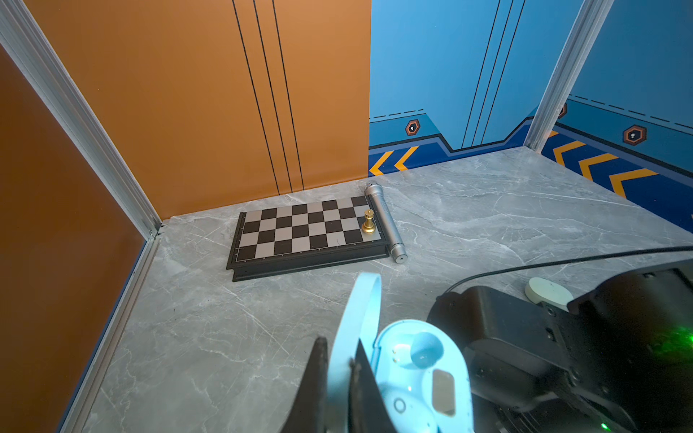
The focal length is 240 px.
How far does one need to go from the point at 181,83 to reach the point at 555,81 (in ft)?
3.29

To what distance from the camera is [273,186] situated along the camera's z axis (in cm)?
69.2

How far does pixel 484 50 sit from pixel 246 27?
1.921ft

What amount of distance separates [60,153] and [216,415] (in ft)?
1.67

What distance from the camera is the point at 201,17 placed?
1.492ft

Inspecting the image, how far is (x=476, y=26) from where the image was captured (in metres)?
0.59

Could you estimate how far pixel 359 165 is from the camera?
2.392 feet

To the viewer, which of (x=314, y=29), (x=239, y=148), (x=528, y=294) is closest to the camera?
(x=528, y=294)

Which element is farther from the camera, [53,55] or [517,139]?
[517,139]

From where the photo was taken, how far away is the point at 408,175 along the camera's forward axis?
28.25 inches

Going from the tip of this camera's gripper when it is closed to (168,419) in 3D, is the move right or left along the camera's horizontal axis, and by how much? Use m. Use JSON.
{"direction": "left", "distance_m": 0.223}

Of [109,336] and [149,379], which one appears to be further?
[109,336]

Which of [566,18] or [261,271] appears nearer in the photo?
[261,271]

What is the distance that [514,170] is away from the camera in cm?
70.5

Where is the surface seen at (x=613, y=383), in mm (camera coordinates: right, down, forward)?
(160, 93, 141)

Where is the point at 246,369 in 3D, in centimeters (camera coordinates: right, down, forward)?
(-13.5, 21.9, 36.0)

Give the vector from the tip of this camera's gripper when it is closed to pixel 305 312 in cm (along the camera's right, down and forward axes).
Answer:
(-5.6, 11.2, 32.7)

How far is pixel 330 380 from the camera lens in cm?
7.6

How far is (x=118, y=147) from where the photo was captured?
541 mm

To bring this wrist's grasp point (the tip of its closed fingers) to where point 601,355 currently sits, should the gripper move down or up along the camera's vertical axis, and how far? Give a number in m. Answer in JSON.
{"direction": "down", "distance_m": 0.033}

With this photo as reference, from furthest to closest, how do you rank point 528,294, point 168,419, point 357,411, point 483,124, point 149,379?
point 483,124 > point 528,294 > point 149,379 > point 168,419 > point 357,411

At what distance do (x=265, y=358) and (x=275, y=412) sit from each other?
7.0cm

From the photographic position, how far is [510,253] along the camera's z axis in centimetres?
48.6

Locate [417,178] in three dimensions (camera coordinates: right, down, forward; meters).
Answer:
(0.233, -0.091, 0.706)

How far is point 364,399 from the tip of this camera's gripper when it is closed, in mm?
31

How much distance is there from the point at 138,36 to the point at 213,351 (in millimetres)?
541

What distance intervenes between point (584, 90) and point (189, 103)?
1033 millimetres
